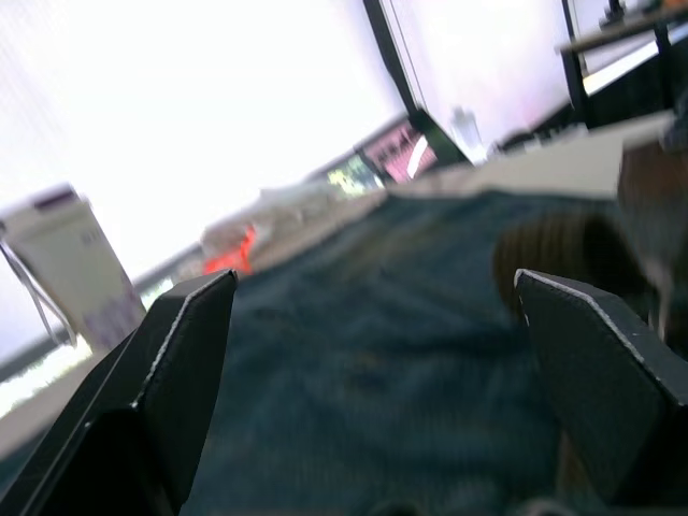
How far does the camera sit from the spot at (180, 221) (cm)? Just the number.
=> 82.2
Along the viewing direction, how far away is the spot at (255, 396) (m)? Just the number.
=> 0.262
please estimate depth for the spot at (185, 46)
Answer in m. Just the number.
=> 0.888
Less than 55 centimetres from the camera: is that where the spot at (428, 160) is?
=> No.
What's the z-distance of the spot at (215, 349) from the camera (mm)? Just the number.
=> 86
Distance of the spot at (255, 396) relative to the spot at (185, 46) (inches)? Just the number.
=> 34.3
